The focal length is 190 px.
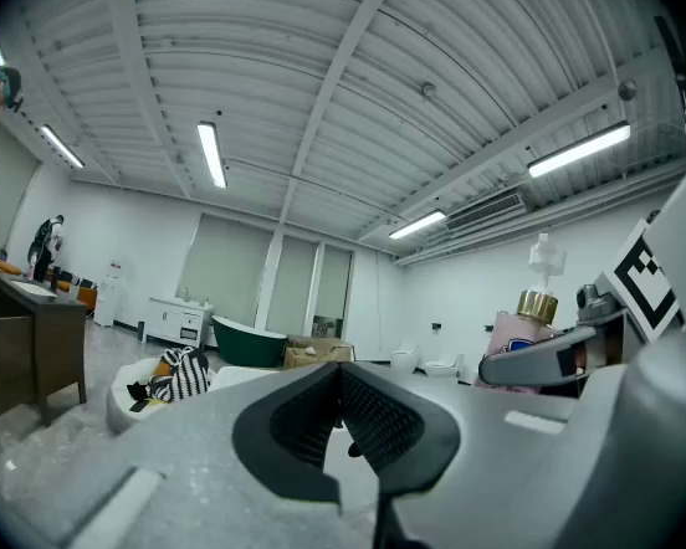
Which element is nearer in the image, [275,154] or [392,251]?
[275,154]

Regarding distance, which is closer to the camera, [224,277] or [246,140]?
[246,140]

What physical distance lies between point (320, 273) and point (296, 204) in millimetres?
1521

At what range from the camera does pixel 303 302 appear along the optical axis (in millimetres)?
3857

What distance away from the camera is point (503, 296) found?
2526mm

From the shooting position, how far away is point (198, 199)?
292.8cm

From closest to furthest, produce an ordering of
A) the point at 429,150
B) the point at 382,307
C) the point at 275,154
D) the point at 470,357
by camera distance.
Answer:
the point at 429,150 → the point at 275,154 → the point at 470,357 → the point at 382,307

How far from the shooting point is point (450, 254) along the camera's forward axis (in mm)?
3597

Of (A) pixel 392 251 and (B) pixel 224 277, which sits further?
(A) pixel 392 251

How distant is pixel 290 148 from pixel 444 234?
3125 millimetres

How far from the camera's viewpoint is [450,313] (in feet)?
11.236

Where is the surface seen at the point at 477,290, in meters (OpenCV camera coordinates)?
(2.440, 0.289, 2.997)

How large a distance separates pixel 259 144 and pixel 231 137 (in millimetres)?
362

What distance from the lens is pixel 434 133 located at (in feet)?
5.116

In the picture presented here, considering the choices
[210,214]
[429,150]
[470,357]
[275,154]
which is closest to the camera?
[429,150]

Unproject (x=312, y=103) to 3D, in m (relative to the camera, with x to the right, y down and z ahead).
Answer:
(-0.284, -1.644, 1.413)

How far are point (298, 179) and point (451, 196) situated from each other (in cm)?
224.1

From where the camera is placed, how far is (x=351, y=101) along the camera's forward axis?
1.363 m

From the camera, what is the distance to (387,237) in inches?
163.42

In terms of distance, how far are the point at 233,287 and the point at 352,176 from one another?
9.520ft

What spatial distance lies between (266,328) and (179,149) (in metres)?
3.383

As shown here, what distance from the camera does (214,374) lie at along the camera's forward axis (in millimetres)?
1372

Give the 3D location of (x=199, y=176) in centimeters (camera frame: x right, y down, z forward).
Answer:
(-245.3, -167.0, 251.6)
